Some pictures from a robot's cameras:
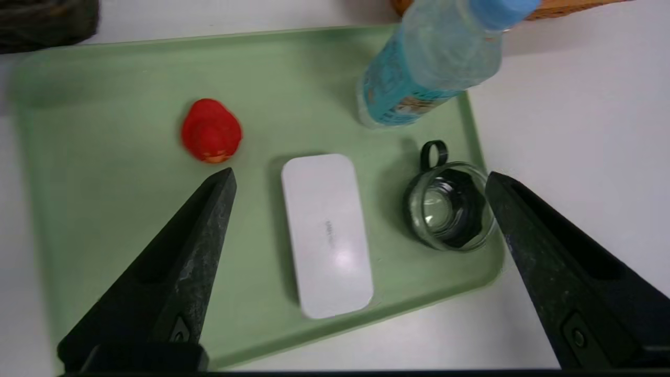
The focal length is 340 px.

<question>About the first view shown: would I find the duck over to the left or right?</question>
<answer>left</answer>
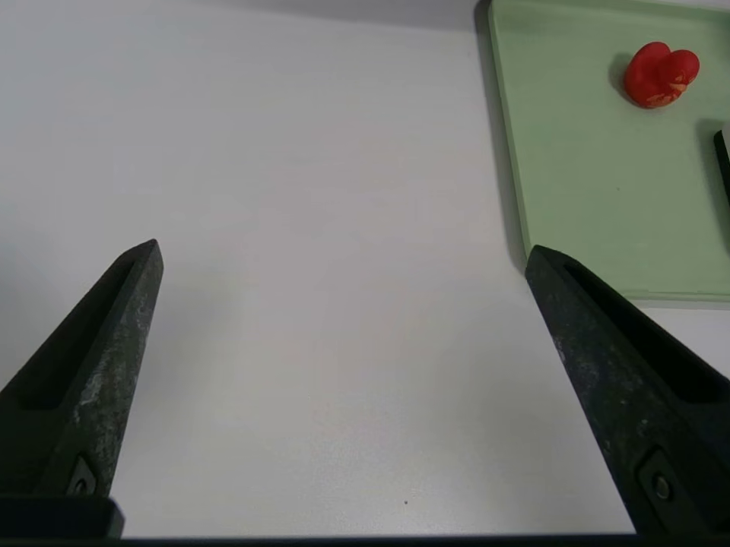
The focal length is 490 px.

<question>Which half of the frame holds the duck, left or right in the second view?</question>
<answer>right</answer>
